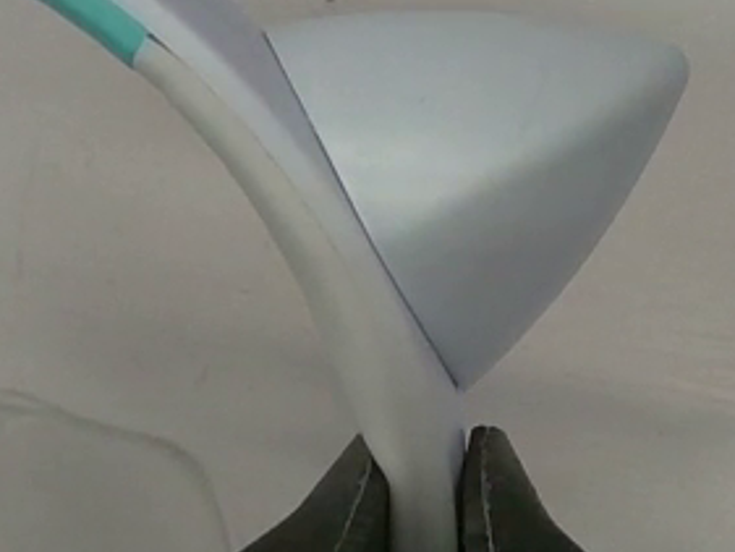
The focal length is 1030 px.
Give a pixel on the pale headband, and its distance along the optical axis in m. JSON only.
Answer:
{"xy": [231, 64], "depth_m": 0.114}

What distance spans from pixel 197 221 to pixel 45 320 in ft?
0.29

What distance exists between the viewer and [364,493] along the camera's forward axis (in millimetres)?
116

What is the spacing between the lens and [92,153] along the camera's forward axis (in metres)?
0.52

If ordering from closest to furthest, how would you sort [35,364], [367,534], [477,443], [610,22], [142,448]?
[367,534], [477,443], [610,22], [142,448], [35,364]

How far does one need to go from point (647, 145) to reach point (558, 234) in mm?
17

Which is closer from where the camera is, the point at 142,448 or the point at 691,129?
the point at 691,129

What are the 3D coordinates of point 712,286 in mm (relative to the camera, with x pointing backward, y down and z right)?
(-386, 4, 134)

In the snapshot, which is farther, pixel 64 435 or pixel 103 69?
pixel 103 69

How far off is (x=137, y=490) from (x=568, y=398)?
7.81 inches

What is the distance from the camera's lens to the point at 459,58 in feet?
0.40

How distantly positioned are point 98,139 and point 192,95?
42.2 centimetres

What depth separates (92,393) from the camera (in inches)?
19.07

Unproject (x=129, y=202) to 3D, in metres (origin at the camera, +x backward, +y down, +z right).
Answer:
(-0.501, -0.034, -0.111)

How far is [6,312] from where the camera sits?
1.689ft

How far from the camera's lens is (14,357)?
0.51 m

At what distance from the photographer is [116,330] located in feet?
1.60

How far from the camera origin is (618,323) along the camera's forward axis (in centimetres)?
39.7
